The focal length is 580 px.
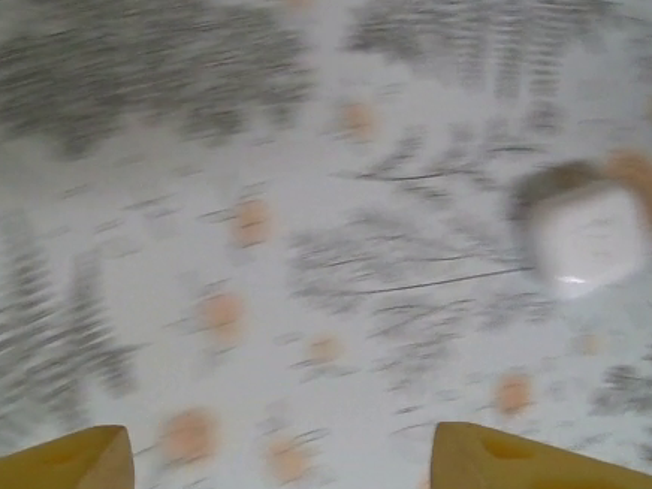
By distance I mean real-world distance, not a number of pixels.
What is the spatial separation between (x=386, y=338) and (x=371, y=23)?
130 millimetres

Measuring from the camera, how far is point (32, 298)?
0.18 metres

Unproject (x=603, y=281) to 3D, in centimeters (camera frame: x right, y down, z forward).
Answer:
(11.7, 1.6, 25.8)

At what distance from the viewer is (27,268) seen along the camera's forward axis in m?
0.18

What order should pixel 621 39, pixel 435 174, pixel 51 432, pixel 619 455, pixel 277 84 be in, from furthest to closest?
pixel 621 39
pixel 619 455
pixel 435 174
pixel 277 84
pixel 51 432

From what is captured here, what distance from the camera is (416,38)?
253mm

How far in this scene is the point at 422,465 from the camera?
23.4cm

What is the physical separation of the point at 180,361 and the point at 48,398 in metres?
0.04

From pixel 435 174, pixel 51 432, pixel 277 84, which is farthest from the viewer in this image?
pixel 435 174

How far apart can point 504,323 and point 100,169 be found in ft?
0.58

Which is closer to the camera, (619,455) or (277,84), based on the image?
(277,84)

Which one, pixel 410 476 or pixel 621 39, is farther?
pixel 621 39

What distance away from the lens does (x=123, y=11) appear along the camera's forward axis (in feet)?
0.66

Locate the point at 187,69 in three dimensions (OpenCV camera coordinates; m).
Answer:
(-0.051, -0.064, 0.209)

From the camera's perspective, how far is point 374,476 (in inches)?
8.83

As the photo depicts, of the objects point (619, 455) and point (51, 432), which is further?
point (619, 455)

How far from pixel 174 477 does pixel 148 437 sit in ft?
0.05

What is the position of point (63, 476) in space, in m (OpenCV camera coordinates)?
(-0.033, 0.029, 0.070)

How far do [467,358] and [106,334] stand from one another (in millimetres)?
145

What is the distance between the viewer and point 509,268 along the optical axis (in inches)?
10.29

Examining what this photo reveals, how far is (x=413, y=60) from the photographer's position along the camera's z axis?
0.825ft

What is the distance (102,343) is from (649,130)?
0.923 feet

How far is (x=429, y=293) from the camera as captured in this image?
0.24 meters
